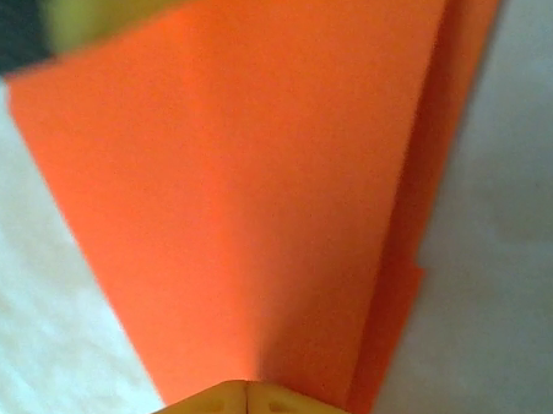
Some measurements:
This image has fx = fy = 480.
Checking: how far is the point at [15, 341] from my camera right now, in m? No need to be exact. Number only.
0.16
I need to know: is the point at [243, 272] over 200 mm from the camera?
no
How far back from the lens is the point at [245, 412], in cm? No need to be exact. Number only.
8
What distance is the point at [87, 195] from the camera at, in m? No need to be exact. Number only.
0.12
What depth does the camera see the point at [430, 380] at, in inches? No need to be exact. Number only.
3
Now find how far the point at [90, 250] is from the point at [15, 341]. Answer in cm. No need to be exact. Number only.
7
